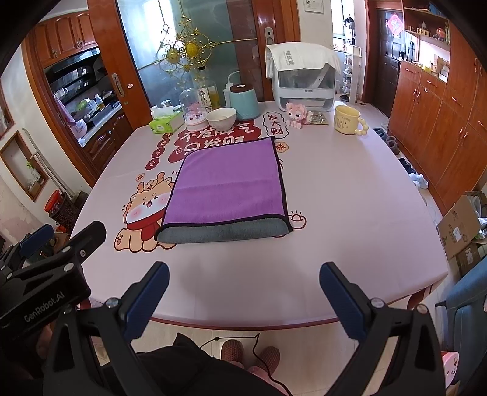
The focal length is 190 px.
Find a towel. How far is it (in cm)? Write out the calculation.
Position in the image: (227, 194)
Edge pixels: (167, 205), (283, 185)
Apparent span = sqrt((283 - 167)**2 + (205 - 185)**2) = 118 px
Actual span ~ 29.5 cm
Distance = focal length * actual span / apparent span = 190 * 29.5 / 118 = 47.5 cm
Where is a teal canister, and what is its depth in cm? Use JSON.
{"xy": [242, 94], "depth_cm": 58.4}
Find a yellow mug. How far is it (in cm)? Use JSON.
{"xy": [347, 120], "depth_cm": 50.0}
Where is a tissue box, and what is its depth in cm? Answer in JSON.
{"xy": [166, 124], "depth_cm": 67.7}
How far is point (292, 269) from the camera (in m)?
0.319
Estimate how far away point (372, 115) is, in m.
2.081
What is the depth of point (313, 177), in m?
0.445
